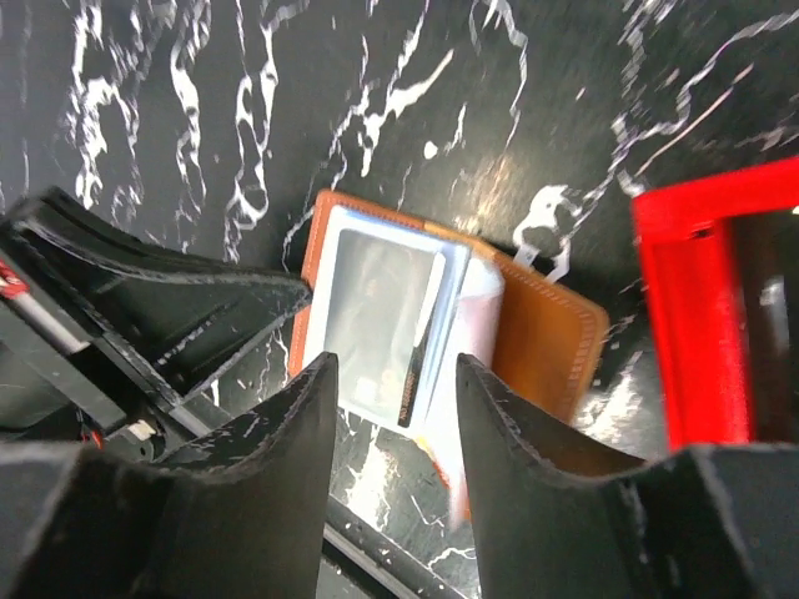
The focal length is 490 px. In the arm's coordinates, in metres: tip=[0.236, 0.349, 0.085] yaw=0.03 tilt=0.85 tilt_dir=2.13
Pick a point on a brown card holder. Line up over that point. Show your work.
Brown card holder: at (551, 333)
Where the gripper would land: (475, 329)
Offset right in the image ~ 0.028 m
Offset up in the image ~ -0.001 m
Image right, in the arm's axes = (cos(yaw), sin(yaw)) = (cos(0.03), sin(0.03)) = (1.000, 0.030)
Image up, in the arm's axes = (-sin(yaw), cos(yaw)) = (-0.030, 1.000)
Move = offset right * image right + offset up * image up = 0.028 * (1.000, 0.030) + (-0.001) * (-0.030, 1.000) = (0.028, 0.000) m
Target = tip + move = (0.236, 0.349) + (0.028, 0.000) = (0.264, 0.349) m
Length of the move = sqrt(0.028**2 + 0.000**2) = 0.028 m
Lined up before the move (within 0.02 m)? 0.028 >= 0.02, so no
